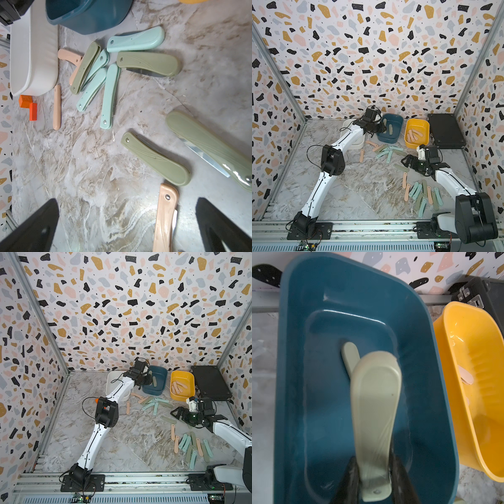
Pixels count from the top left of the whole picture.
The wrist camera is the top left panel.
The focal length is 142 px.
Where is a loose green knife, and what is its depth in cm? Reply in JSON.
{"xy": [156, 162], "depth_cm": 16.7}
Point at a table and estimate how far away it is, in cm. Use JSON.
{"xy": [81, 174], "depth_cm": 27.8}
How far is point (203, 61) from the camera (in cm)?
14.7
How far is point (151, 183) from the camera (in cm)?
18.3
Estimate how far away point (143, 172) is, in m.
0.190
